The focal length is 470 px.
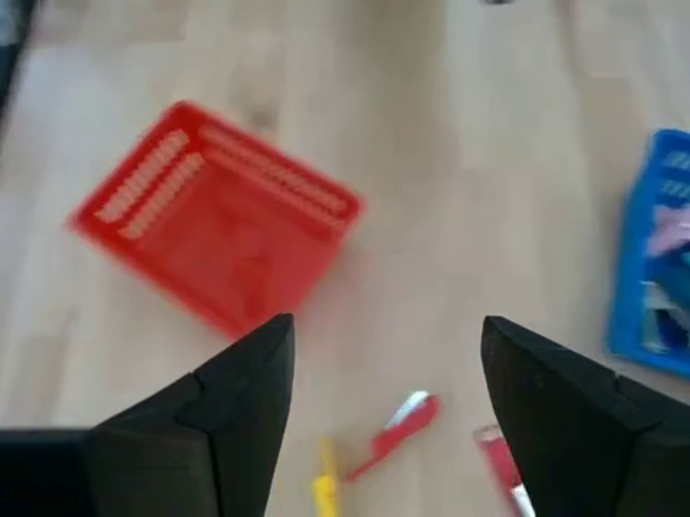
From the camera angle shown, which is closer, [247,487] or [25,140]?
[247,487]

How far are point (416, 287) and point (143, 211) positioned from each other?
0.198 meters

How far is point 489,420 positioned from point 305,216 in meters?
0.183

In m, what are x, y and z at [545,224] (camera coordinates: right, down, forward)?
(0.145, -0.024, 0.335)

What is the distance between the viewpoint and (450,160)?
1.170 feet

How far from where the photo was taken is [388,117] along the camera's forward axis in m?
0.373

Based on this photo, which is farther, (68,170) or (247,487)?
(68,170)

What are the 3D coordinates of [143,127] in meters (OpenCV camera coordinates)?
(-0.164, -0.107, 0.380)

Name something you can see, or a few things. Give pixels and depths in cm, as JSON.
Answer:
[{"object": "red stapler", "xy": [394, 430], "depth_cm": 28.5}]

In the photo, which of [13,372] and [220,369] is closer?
[220,369]

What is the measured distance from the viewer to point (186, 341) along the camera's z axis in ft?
1.037

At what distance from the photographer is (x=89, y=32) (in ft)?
1.375

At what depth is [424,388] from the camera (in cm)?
29.8

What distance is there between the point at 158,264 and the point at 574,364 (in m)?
0.308

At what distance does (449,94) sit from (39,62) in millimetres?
358

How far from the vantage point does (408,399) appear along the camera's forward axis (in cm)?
29.5

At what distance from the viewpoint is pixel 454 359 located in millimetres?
304

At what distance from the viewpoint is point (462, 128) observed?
36.6 centimetres
